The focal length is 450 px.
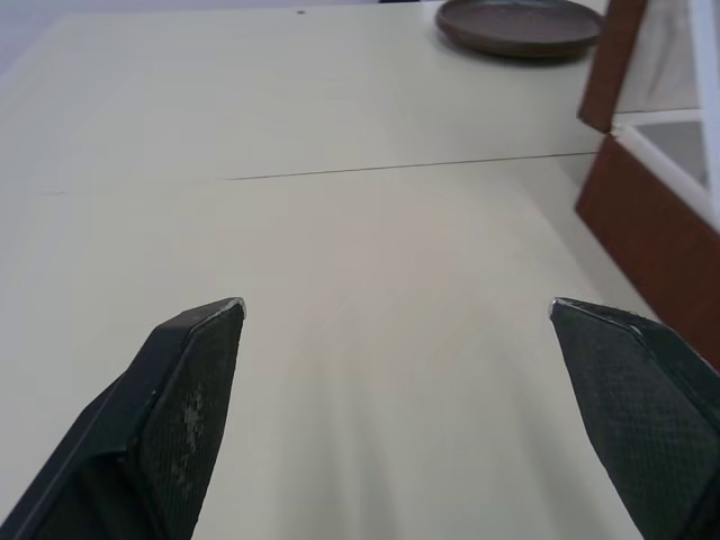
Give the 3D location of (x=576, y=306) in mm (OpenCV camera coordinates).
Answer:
(45, 8, 92)

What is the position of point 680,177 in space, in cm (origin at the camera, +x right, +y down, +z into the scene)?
(14.2, -4.0, 19.4)

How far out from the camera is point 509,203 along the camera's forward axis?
281 mm

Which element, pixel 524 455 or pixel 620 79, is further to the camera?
pixel 620 79

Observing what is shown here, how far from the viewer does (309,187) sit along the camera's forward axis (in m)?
0.294

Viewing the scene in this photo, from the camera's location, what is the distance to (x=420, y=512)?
152 mm

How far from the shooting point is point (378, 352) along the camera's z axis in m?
0.199

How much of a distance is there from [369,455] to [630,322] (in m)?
0.117

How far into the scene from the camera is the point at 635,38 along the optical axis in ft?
0.710

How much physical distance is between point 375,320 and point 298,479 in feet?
0.261

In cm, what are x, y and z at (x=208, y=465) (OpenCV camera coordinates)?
(-2.6, 3.4, 7.7)

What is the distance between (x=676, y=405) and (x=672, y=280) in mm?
165

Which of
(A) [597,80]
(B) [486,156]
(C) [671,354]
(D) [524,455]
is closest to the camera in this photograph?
(C) [671,354]

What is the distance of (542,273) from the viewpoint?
238 millimetres

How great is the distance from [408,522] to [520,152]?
0.262m

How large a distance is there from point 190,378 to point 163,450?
0.46 inches

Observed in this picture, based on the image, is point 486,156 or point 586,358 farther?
point 486,156

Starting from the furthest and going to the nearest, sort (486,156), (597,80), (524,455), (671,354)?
(486,156)
(597,80)
(524,455)
(671,354)

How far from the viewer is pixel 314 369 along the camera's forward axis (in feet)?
0.634

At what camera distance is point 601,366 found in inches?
3.19

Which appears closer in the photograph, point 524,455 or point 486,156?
point 524,455

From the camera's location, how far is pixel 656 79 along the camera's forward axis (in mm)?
246
